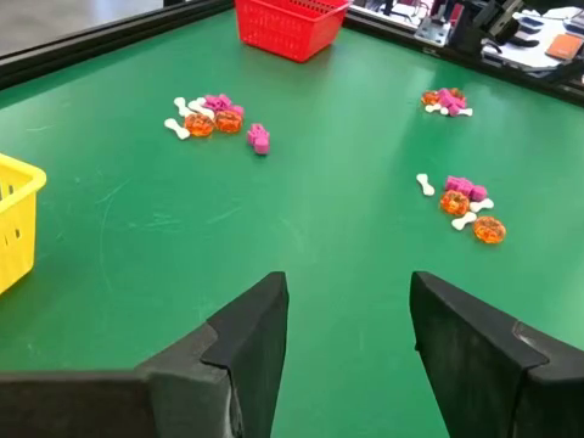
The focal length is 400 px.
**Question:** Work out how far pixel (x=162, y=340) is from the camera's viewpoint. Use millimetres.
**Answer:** 192 millimetres

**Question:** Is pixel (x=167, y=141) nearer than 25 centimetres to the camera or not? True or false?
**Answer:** false

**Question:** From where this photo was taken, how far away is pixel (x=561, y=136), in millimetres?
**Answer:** 490 millimetres

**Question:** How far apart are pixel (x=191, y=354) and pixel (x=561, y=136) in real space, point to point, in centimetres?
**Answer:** 57.5 centimetres

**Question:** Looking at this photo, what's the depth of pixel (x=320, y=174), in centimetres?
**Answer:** 32.3 centimetres

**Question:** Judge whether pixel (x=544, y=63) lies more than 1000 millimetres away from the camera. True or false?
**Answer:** false

